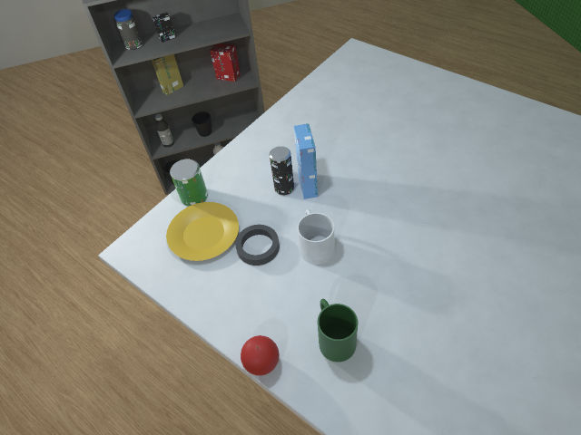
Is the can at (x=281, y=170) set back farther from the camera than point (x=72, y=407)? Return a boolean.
false

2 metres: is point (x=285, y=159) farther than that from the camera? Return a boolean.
false

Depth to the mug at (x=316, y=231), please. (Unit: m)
around 1.146 metres

